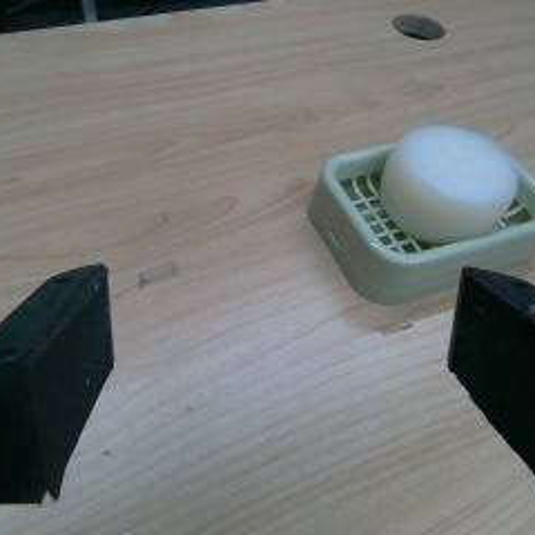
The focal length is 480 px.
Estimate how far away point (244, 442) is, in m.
0.20
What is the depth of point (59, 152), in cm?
30.6
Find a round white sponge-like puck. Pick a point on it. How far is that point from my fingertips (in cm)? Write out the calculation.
Where the fingertips would meet: at (278, 295), depth ≈ 11.2 cm
Round white sponge-like puck: at (444, 181), depth ≈ 23.8 cm
Ahead = object depth - fingertip depth = 23.8 - 11.2 = 12.6 cm
Right of the fingertips ≈ 9.5 cm
Down from the fingertips ≈ -4.9 cm
Total distance = √(ahead² + right² + down²) = √(12.6² + 9.5² + (-4.9)²) = 16.5 cm
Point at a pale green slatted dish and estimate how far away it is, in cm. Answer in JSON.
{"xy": [346, 224], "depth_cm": 24.9}
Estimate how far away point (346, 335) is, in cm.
24.0
